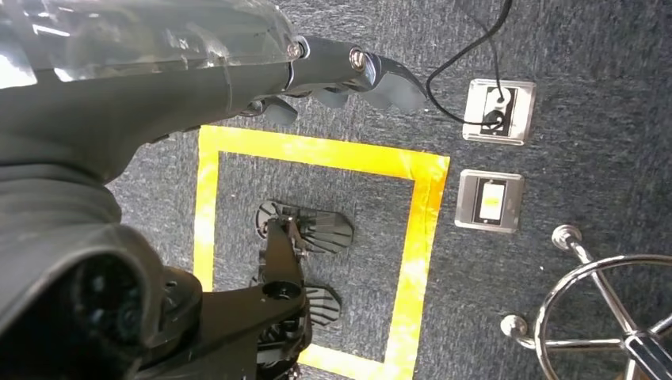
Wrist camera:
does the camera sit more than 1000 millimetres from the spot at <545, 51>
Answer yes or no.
No
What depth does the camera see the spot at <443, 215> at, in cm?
66.0 centimetres
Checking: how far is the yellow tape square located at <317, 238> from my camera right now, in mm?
724 millimetres
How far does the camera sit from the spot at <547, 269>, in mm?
627 millimetres
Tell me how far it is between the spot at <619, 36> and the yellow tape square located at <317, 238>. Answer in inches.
24.9 inches
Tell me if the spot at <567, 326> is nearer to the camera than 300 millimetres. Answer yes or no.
No
